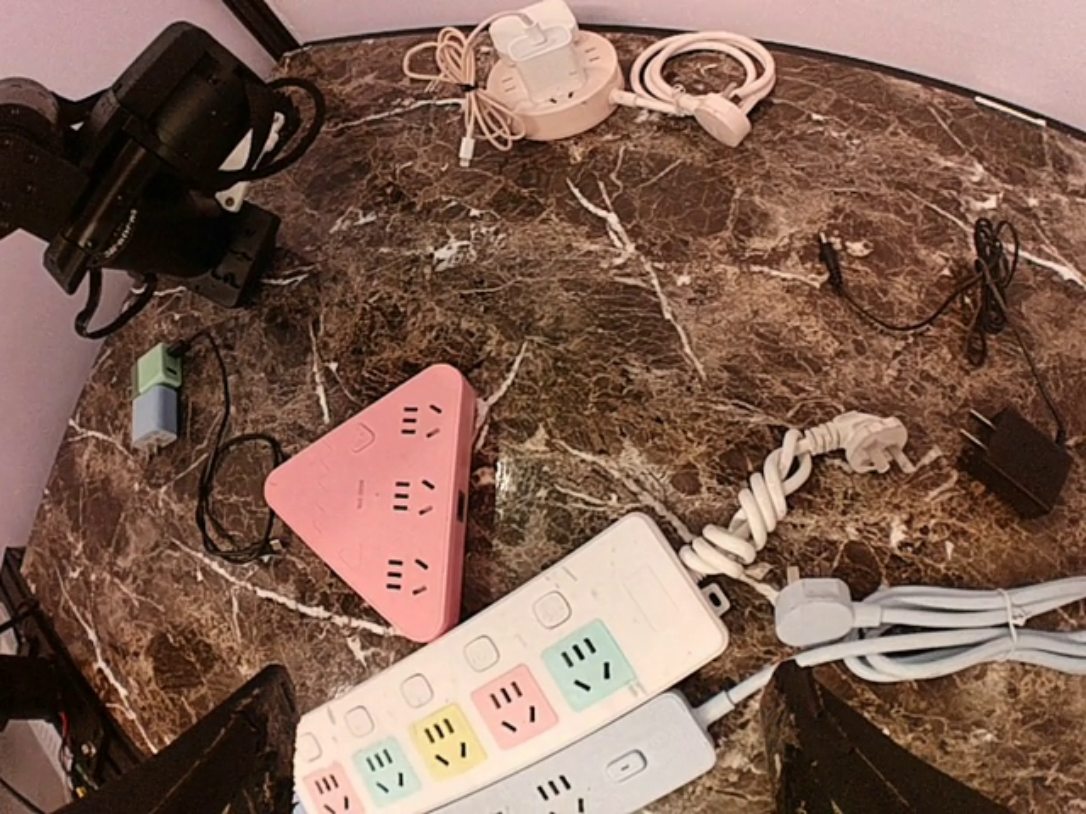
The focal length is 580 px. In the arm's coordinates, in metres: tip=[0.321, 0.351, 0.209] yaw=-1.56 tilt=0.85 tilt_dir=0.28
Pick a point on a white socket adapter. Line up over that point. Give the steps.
White socket adapter: at (555, 75)
Going straight down, the gripper lands at: (638, 649)
Error right in the image ≈ -0.023 m
Error up in the image ≈ 0.348 m
Image right, in the arm's axes = (cos(yaw), sin(yaw)) = (cos(-1.56), sin(-1.56)) = (0.011, -1.000)
Image up, in the arm's axes = (-sin(yaw), cos(yaw)) = (1.000, 0.011)
Move = error right × image right + error up × image up = -0.023 × (0.011, -1.000) + 0.348 × (1.000, 0.011) = (0.348, 0.027) m
Goal = tip + move = (0.321, 0.351) + (0.348, 0.027) = (0.669, 0.378) m
Distance to move = √(0.348² + 0.027²) = 0.349 m
Lined up before the move (within 0.02 m)? 0.349 ≥ 0.02, so no
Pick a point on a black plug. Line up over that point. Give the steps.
Black plug: at (1024, 467)
Going straight down, the gripper lands at: (638, 649)
Error right in the image ≈ 0.200 m
Error up in the image ≈ 0.062 m
Image right, in the arm's axes = (cos(yaw), sin(yaw)) = (cos(-1.56), sin(-1.56)) = (0.011, -1.000)
Image up, in the arm's axes = (-sin(yaw), cos(yaw)) = (1.000, 0.011)
Move = error right × image right + error up × image up = 0.200 × (0.011, -1.000) + 0.062 × (1.000, 0.011) = (0.064, -0.199) m
Goal = tip + move = (0.321, 0.351) + (0.064, -0.199) = (0.385, 0.152) m
Distance to move = √(0.064² + (-0.199)²) = 0.209 m
Lined up before the move (within 0.02 m)? 0.209 ≥ 0.02, so no
